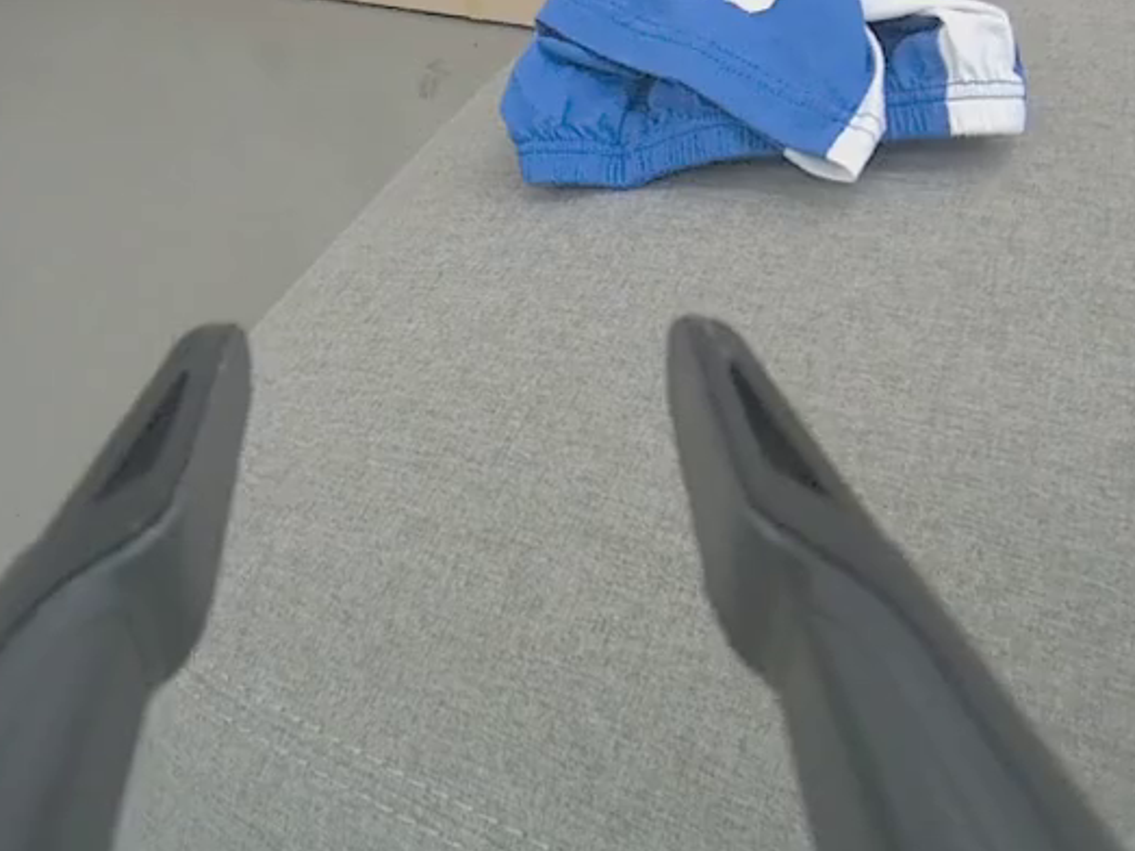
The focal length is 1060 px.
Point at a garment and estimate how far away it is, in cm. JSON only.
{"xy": [751, 37], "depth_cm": 37.1}
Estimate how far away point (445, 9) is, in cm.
134.7
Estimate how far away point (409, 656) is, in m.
0.281
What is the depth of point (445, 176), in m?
0.443
